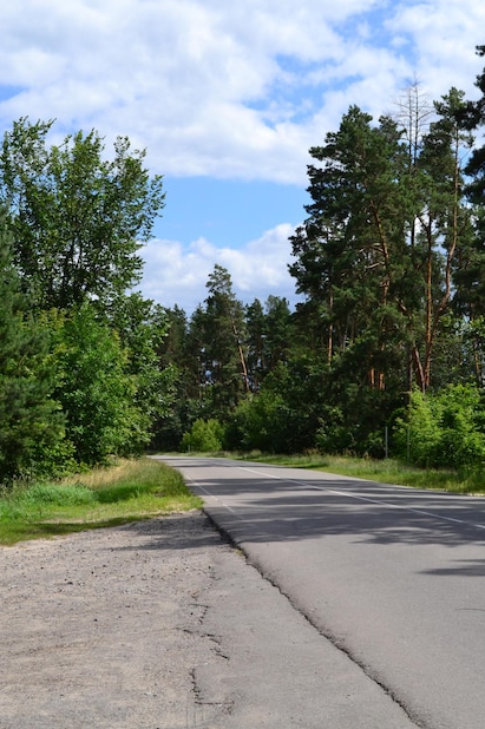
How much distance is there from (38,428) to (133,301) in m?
16.2

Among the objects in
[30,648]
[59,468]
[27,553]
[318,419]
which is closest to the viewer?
[30,648]

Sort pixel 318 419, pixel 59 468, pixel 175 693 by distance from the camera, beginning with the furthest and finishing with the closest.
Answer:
pixel 318 419
pixel 59 468
pixel 175 693

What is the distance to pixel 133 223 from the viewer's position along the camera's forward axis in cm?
4518

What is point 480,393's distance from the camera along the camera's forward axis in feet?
114

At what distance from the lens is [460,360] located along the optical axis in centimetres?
6475

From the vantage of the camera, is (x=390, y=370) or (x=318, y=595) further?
(x=390, y=370)

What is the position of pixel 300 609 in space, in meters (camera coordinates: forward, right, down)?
(8.32, 0.56, 2.37)

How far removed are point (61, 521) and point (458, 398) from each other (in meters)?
19.4

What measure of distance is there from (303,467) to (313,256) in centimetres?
1607

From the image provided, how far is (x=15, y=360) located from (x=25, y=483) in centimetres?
430

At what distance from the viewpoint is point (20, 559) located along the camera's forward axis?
45.6 feet

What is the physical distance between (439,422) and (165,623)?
94.4 feet

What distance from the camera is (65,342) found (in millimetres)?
33936

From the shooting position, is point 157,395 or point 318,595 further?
point 157,395

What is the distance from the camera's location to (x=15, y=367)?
30.5 m

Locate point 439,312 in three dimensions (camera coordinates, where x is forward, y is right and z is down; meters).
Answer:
(48.15, 11.05, -2.95)

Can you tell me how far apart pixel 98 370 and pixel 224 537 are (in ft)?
63.9

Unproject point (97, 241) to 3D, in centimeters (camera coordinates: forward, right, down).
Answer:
(4468, -756, -642)

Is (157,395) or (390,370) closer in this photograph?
(157,395)

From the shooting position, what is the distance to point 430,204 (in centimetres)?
4496

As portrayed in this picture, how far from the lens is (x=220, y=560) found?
39.2 feet

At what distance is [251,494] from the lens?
23958 millimetres
